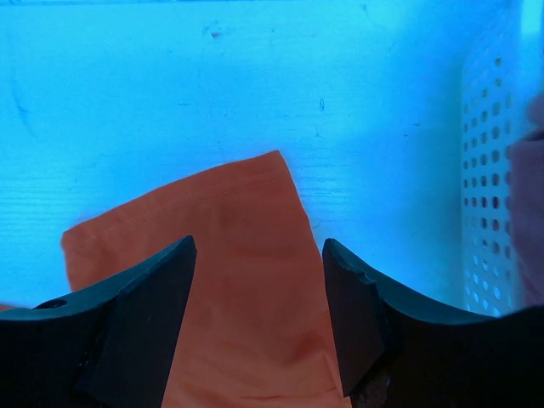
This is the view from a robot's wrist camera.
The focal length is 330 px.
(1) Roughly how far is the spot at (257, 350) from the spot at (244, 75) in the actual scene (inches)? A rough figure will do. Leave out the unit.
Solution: 7
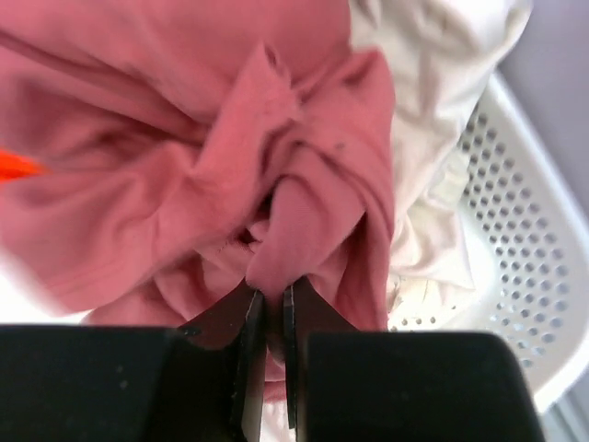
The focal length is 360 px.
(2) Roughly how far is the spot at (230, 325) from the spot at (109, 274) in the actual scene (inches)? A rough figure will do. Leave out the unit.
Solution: 5
